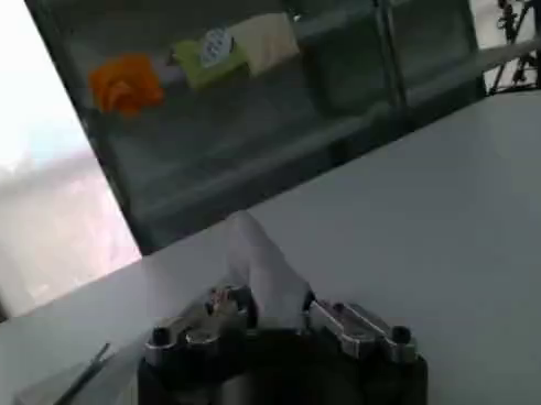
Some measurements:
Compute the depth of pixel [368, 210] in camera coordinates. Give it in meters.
0.475 meters
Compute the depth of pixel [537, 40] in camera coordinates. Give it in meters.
1.652 meters
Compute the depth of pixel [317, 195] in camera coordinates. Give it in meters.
0.586 meters
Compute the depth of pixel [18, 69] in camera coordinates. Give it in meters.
1.334 meters
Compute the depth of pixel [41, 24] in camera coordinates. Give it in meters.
1.204 meters
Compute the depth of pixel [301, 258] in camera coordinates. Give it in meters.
0.417 meters
